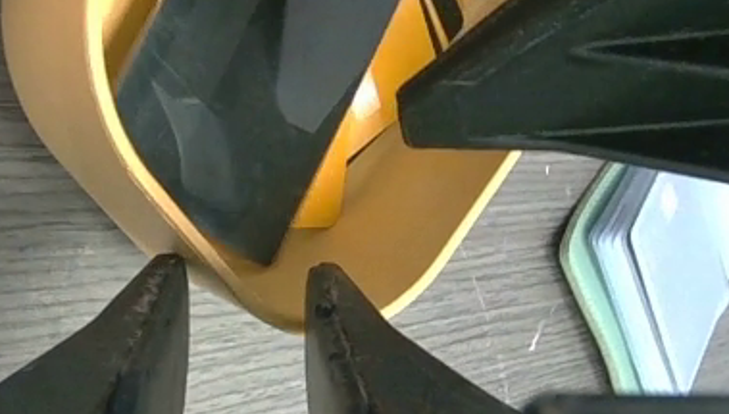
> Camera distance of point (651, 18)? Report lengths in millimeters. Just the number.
127
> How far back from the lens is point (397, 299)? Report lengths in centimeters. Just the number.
16
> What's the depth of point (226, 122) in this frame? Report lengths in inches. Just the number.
6
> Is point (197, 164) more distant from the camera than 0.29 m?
nope
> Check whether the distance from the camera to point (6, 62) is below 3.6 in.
nope
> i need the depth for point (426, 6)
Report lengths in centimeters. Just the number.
20
